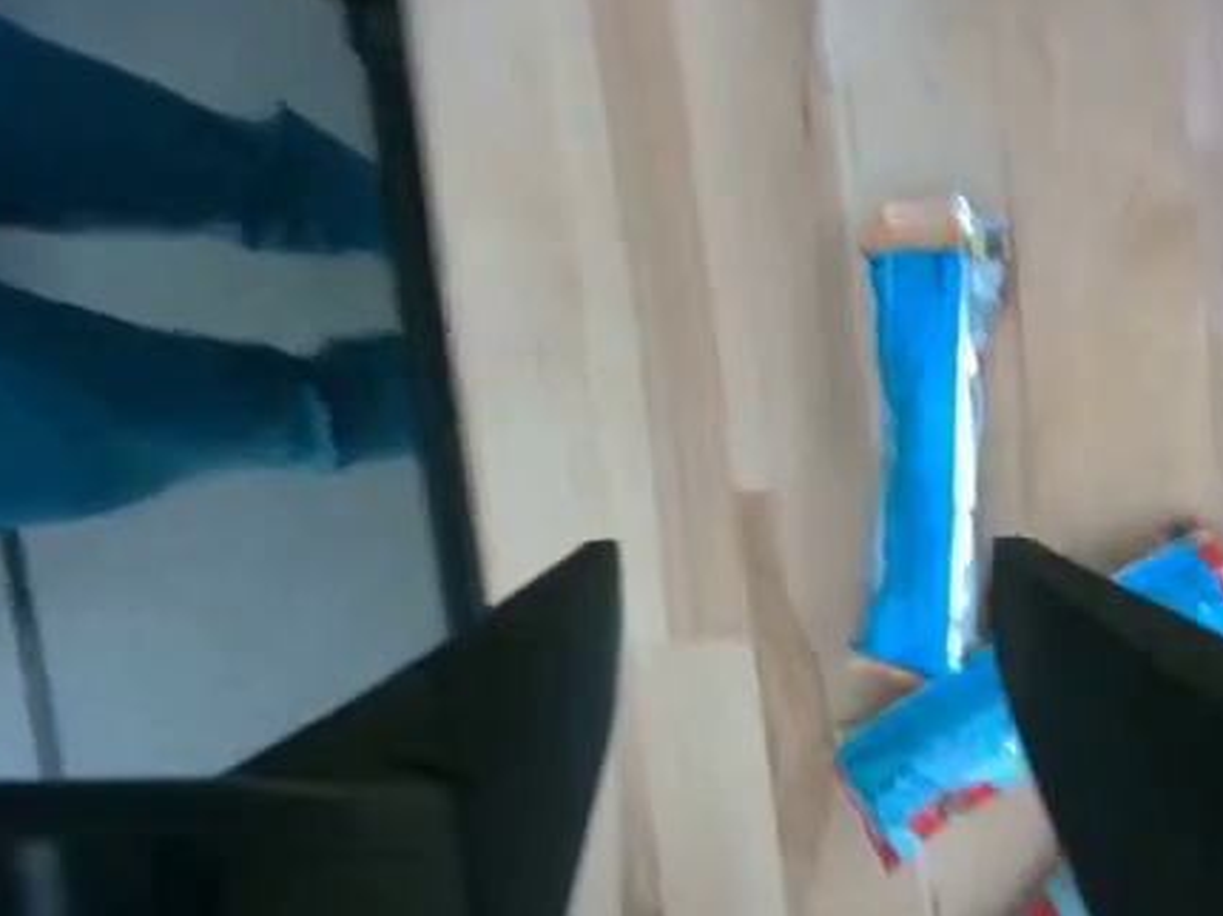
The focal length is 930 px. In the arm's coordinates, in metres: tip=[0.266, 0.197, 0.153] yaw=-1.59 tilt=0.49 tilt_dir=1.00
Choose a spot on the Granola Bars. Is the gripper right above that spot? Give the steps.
Granola Bars: at (917, 450)
Spot straight below the gripper: (1016, 440)
Gap right in the picture: about -0.022 m
Gap up in the picture: about -0.001 m
Picture right, in the arm's axes = (cos(yaw), sin(yaw)) = (cos(-1.59), sin(-1.59)) = (-0.019, -1.000)
Picture up, in the arm's axes = (-sin(yaw), cos(yaw)) = (1.000, -0.019)
Move = gap right * picture right + gap up * picture up = -0.022 * (-0.019, -1.000) + (-0.001) * (1.000, -0.019) = (-0.001, 0.022) m
Target = tip + move = (0.266, 0.197) + (-0.001, 0.022) = (0.265, 0.219) m
Distance to move = sqrt((-0.001)^2 + 0.022^2) = 0.022 m
Lined up (within 0.02 m)? 0.022 >= 0.02, so no
